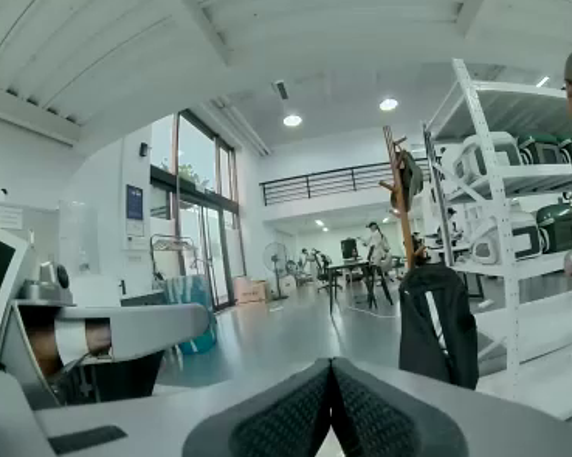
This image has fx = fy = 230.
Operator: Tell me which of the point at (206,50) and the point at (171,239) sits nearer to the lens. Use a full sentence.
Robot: Of the point at (206,50) and the point at (171,239), the camera is closer to the point at (206,50).
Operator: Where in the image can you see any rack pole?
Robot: (400,206)
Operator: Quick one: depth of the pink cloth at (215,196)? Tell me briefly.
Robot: The camera can't see the pink cloth from here.
